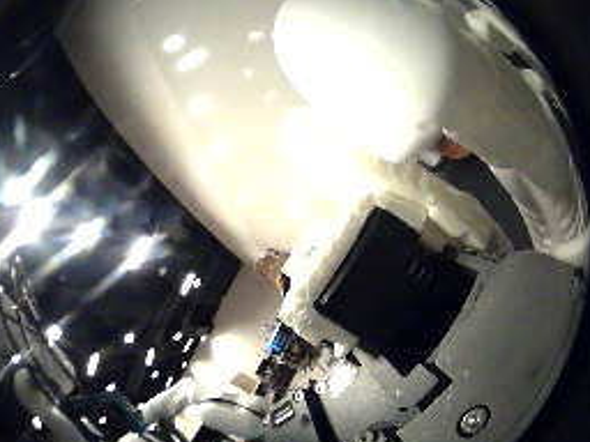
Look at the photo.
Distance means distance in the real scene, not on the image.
So how far is the point at <222, 258> from the point at <148, 309>? 2.83 m
Say the depth of the point at <194, 330>. 4.65 m
I need the actual distance from the point at <227, 348> to the point at <171, 369>, not the on-screen one. 2.16 m
Give the depth of the point at <222, 258> relative to the camera. 5.44 m
Compare the depth of the point at <176, 307> and the point at <148, 309>; which is closer to the camera? the point at <148, 309>
